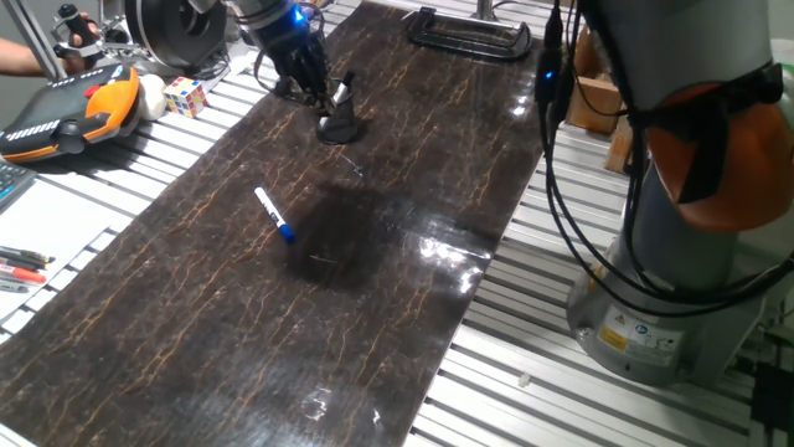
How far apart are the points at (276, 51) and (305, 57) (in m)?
0.060
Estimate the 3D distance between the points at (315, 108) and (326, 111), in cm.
1.7
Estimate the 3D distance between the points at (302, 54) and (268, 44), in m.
0.061
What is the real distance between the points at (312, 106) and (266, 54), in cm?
10.9
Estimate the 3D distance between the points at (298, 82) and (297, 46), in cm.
7.2
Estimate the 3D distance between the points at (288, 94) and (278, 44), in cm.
6.5
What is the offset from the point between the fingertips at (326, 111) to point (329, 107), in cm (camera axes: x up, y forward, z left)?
0.5, -0.1, -0.4
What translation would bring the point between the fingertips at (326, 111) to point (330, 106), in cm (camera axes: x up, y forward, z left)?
0.7, -0.4, -0.6
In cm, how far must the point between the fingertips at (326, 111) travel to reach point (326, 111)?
1.8
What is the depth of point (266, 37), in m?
0.712
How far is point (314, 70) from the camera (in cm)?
79.5
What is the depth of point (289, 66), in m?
0.748
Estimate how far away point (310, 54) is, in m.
0.774
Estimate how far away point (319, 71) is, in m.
0.798
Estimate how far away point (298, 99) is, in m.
0.769
